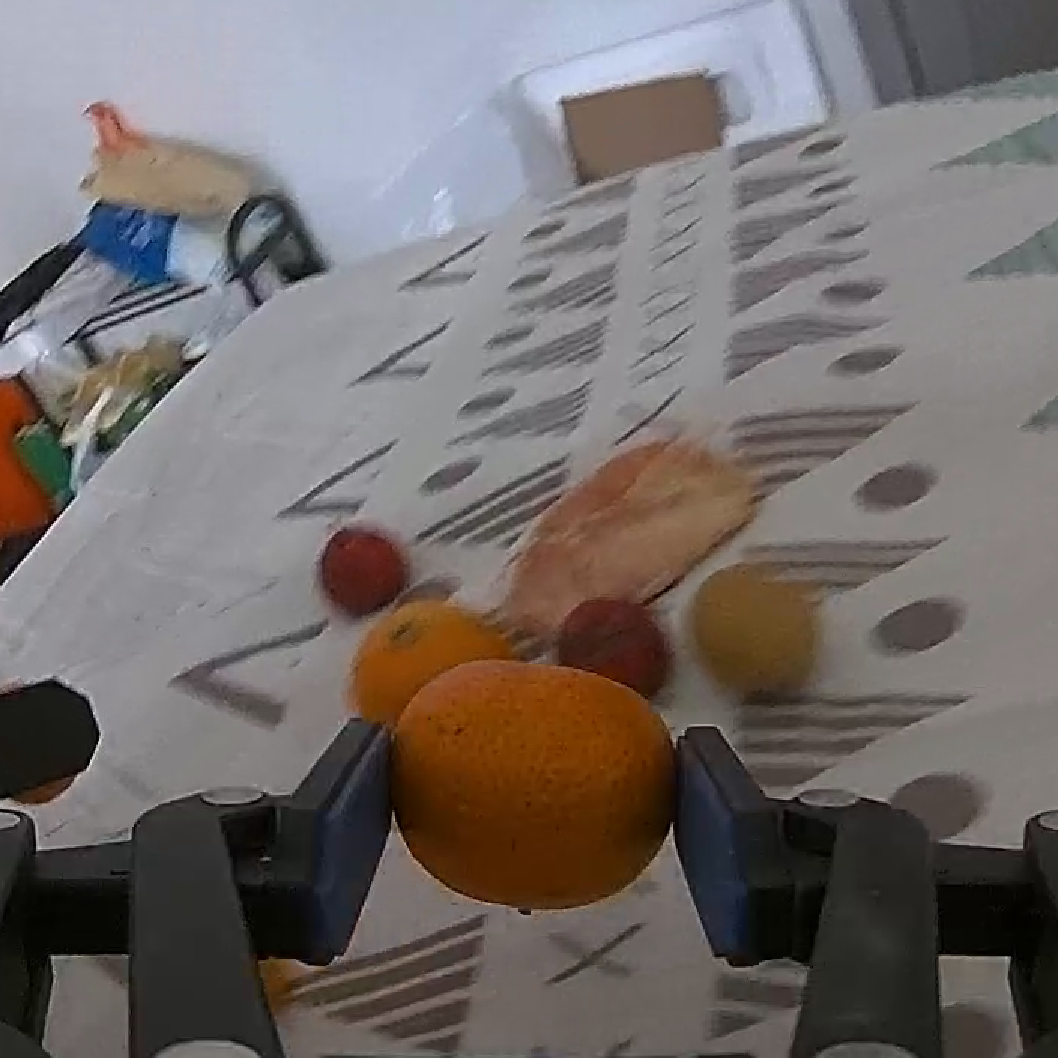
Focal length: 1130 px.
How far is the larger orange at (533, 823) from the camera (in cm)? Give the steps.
True size: about 2.9 cm
Endpoints: (533, 665), (533, 911)
Size in the image = 911 - 665 = 246 px
Distance = focal length * true size / size in the image = 1130 * 2.9 / 246 = 13.3 cm
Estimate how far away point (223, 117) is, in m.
1.840
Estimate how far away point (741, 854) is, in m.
0.098
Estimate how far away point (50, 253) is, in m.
2.041
